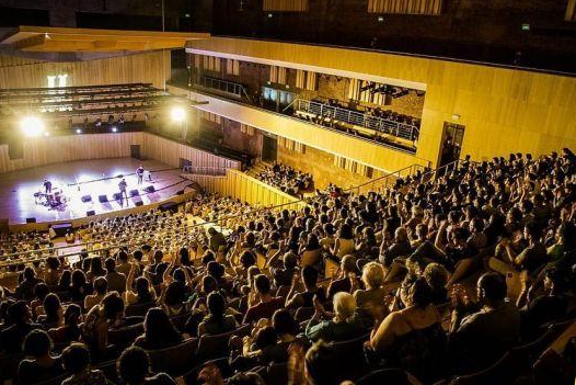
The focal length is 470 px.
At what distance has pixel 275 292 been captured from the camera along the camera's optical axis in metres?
5.32

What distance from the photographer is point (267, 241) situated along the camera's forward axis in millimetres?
7982

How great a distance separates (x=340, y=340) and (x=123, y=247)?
600 cm

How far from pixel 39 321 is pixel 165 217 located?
12410mm

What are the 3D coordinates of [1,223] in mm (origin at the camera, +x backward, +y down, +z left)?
(-16634, 1083, 10111)

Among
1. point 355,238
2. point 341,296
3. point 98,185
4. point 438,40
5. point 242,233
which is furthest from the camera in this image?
point 98,185

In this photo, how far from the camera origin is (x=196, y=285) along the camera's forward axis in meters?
5.92

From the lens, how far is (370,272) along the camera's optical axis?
395 centimetres

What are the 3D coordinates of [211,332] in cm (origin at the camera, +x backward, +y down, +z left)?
(-401, 121, 65)

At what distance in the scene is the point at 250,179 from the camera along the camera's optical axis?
20362 mm

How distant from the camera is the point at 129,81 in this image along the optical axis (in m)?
24.1

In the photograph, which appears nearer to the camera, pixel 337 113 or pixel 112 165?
pixel 337 113

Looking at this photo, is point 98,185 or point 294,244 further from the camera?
point 98,185

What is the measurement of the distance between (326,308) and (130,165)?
843 inches

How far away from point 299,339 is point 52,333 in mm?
2362

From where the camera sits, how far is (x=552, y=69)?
1242 centimetres

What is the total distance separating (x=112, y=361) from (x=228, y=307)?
1317 mm

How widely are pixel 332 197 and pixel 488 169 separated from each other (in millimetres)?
4790

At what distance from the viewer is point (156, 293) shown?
589 cm

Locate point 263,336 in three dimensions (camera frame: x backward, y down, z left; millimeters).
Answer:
(-3382, 1041, 178)

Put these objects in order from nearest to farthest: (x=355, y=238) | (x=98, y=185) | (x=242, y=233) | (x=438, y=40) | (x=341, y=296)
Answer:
1. (x=341, y=296)
2. (x=355, y=238)
3. (x=242, y=233)
4. (x=438, y=40)
5. (x=98, y=185)

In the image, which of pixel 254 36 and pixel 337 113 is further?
pixel 254 36

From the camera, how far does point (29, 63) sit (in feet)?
67.7
